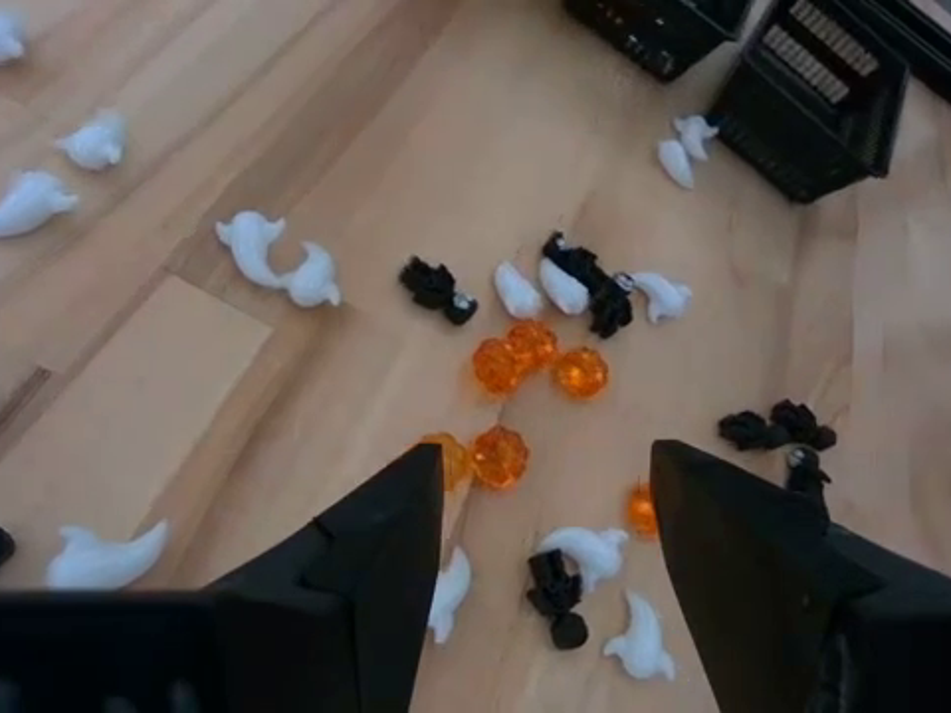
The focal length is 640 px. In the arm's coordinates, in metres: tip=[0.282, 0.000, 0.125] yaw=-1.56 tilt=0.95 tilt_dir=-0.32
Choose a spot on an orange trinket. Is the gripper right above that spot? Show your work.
Orange trinket: pixel (500, 452)
Spot straight below the gripper: (371, 602)
Gap right in the picture ~ 0.043 m
Gap up in the picture ~ 0.057 m
Picture right, in the arm's axes = (cos(yaw), sin(yaw)) = (cos(-1.56), sin(-1.56)) = (0.011, -1.000)
Picture up, in the arm's axes = (-sin(yaw), cos(yaw)) = (1.000, 0.011)
Move = gap right * picture right + gap up * picture up = 0.043 * (0.011, -1.000) + 0.057 * (1.000, 0.011) = (0.057, -0.042) m
New position = tip + move = (0.282, 0.000) + (0.057, -0.042) = (0.339, -0.042) m
Distance to move = sqrt(0.057**2 + (-0.042)**2) = 0.071 m
Lined up (within 0.02 m)? 0.071 >= 0.02, so no
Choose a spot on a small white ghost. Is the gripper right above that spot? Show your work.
Small white ghost: pixel (36, 199)
Spot straight below the gripper: (371, 602)
Gap right in the picture ~ -0.131 m
Gap up in the picture ~ 0.118 m
Picture right, in the arm's axes = (cos(yaw), sin(yaw)) = (cos(-1.56), sin(-1.56)) = (0.011, -1.000)
Picture up, in the arm's axes = (-sin(yaw), cos(yaw)) = (1.000, 0.011)
Move = gap right * picture right + gap up * picture up = -0.131 * (0.011, -1.000) + 0.118 * (1.000, 0.011) = (0.117, 0.132) m
New position = tip + move = (0.282, 0.000) + (0.117, 0.132) = (0.399, 0.132) m
Distance to move = sqrt(0.117**2 + 0.132**2) = 0.176 m
Lined up (within 0.02 m)? 0.176 >= 0.02, so no
